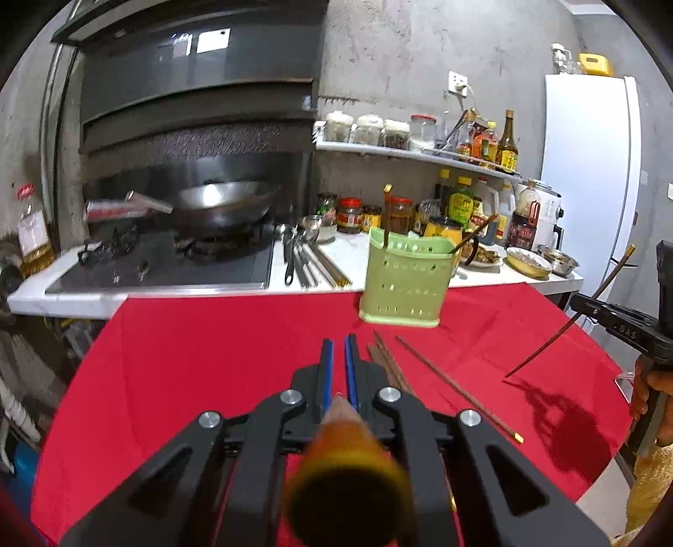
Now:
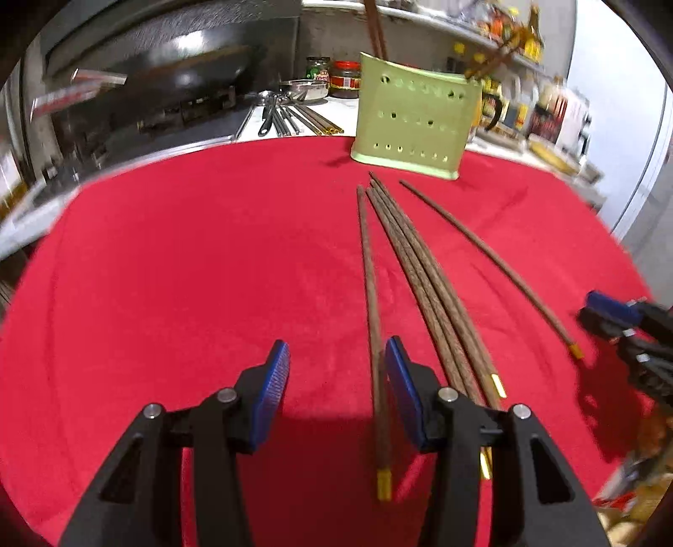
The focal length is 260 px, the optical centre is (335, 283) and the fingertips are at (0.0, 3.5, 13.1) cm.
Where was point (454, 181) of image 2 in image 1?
[435, 328]
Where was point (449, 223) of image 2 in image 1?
[428, 367]
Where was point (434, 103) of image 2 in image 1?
[420, 276]
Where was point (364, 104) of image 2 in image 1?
[370, 279]
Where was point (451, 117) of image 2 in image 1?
[433, 283]
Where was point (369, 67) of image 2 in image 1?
[374, 253]
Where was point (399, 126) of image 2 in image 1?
[395, 294]
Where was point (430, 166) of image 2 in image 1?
[417, 319]
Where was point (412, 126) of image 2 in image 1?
[405, 294]
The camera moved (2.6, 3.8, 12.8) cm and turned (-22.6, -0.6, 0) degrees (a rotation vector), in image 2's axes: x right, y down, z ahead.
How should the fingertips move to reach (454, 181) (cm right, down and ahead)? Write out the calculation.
Match in image 1: (435, 328)
Lens distortion: too large to triangulate
Depth by eye ~ 28.2 cm
Right of the camera ~ 14.8 cm
Down from the camera ~ -12.7 cm
Offset = (right, down, depth) - fingertips = (14.8, -12.7, 28.2) - (0.0, 3.5, 13.1) = (14.8, -16.2, 15.1) cm
Is that point where the fingertips would close? no
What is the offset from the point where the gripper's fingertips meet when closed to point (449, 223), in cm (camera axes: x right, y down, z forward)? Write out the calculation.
Match in image 1: (428, 367)
Lens distortion: too large to triangulate
Depth by eye ~ 22.2 cm
Right of the camera ~ 10.6 cm
Down from the camera ~ -5.7 cm
Offset = (right, down, depth) - fingertips = (10.6, -5.7, 22.2) - (0.0, 3.5, 13.1) = (10.6, -9.2, 9.1) cm
Is that point where the fingertips would close? no
